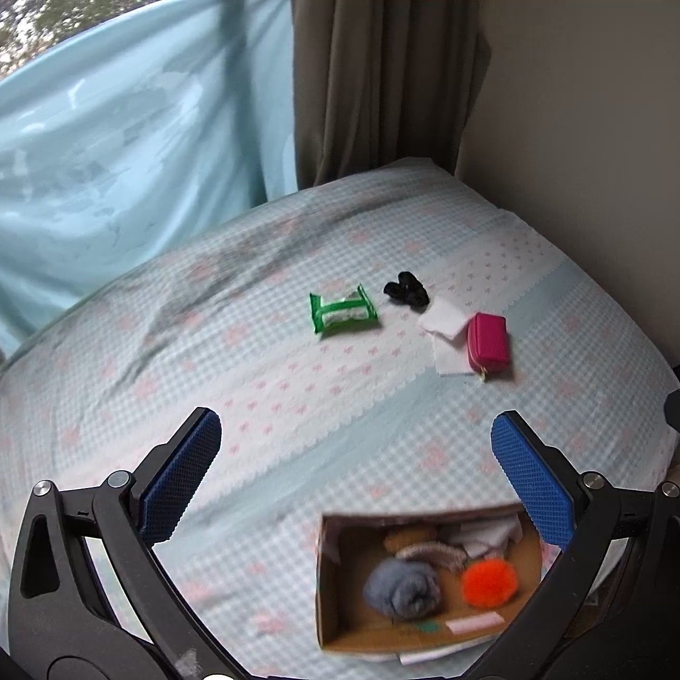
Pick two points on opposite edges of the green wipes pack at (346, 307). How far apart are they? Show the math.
Physical size ≈ 10.5 cm
Opposite edges: (311, 313), (372, 303)
Size in the image = √((372 − 311)² + (313 − 303)²) = 62 px
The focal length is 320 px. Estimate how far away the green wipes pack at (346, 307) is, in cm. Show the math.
Distance from the camera = focal length × physical size / size in the image = 320 × 10.5 / 62 = 54.2 cm
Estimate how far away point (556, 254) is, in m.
0.701
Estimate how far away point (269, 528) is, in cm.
35.8
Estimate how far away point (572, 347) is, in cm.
53.6
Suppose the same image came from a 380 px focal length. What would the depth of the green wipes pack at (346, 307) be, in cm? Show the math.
Distance from the camera = focal length × physical size / size in the image = 380 × 10.5 / 62 = 64.4 cm
